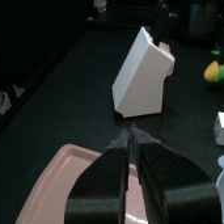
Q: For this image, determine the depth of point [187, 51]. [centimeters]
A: about 69.3 cm
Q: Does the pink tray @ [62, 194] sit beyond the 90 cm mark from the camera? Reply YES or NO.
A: NO
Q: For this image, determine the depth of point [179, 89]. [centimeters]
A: about 56.6 cm
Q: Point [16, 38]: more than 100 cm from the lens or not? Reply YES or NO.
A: NO
